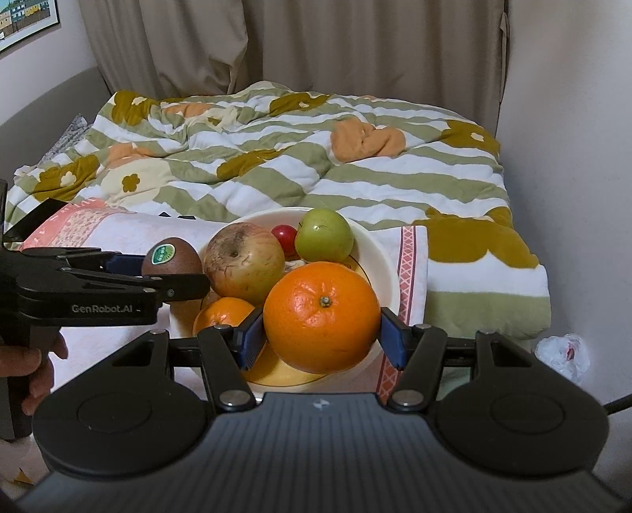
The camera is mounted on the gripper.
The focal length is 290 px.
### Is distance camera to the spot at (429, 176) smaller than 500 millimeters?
no

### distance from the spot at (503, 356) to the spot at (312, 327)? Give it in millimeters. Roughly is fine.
73 millimeters

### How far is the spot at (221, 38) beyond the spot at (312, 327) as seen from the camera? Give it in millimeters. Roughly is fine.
915 millimeters

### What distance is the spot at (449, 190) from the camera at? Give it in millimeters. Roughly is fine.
653 millimeters

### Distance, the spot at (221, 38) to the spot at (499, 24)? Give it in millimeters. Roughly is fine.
1171 millimeters

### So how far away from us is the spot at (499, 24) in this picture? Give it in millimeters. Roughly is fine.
730 millimeters

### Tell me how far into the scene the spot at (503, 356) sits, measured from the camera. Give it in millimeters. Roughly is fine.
73 millimeters

